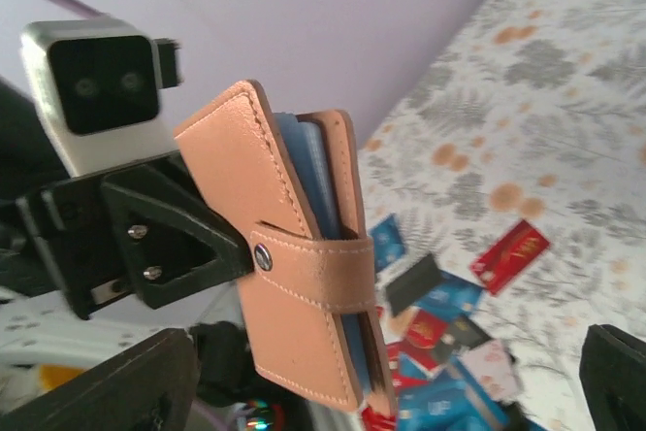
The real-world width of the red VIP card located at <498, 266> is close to 4.3 centimetres.
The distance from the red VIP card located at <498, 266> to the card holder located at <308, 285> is 37.2 centimetres.
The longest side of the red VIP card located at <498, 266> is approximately 8.2 centimetres.
